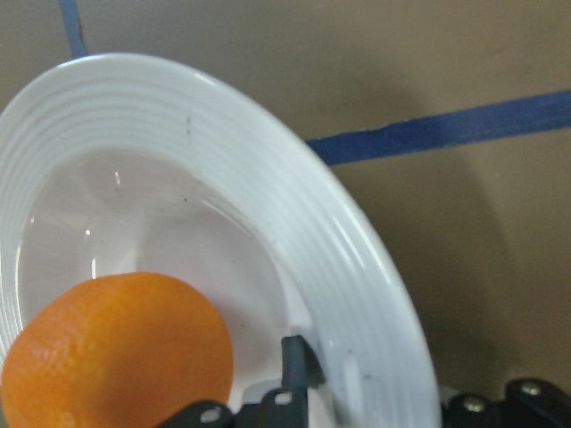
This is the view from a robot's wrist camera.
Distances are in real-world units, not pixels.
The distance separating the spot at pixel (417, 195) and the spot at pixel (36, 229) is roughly 7 inches.
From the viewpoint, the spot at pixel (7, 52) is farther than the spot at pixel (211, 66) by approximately 2 inches.
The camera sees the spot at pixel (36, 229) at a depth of 7 inches.
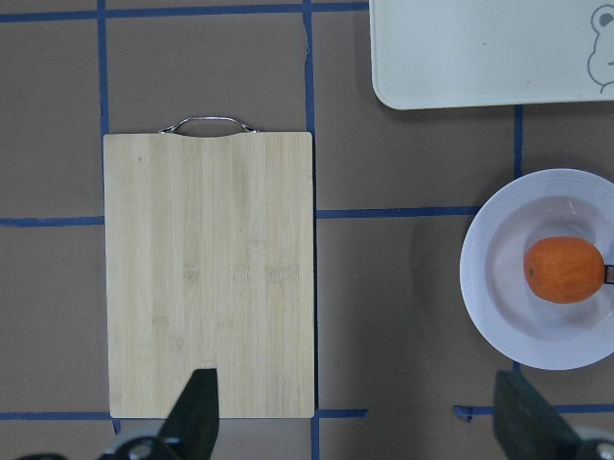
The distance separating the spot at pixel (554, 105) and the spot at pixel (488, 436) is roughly 16 inches.
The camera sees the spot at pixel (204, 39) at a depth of 21 inches.
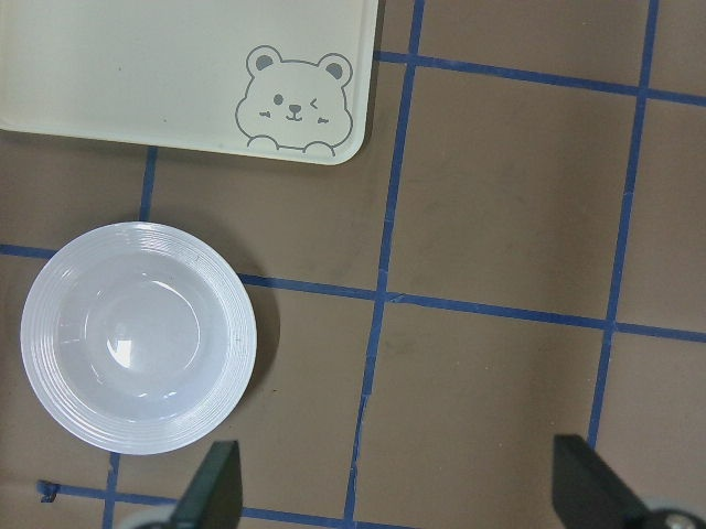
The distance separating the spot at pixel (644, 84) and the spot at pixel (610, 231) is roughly 6 inches.
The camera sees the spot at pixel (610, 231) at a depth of 20 inches.
